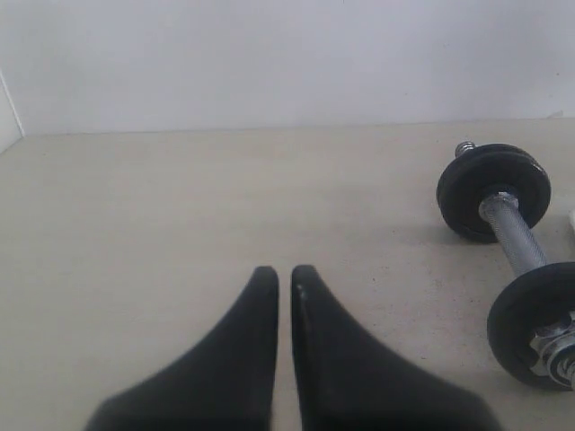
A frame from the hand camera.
- more distant of the spot at (x=224, y=236) / the spot at (x=540, y=154): the spot at (x=540, y=154)
- the spot at (x=290, y=57) or the spot at (x=371, y=293) in front: the spot at (x=371, y=293)
- estimated depth of the spot at (x=274, y=251): 15.8 in
- the spot at (x=154, y=308) camera depth: 13.8 in
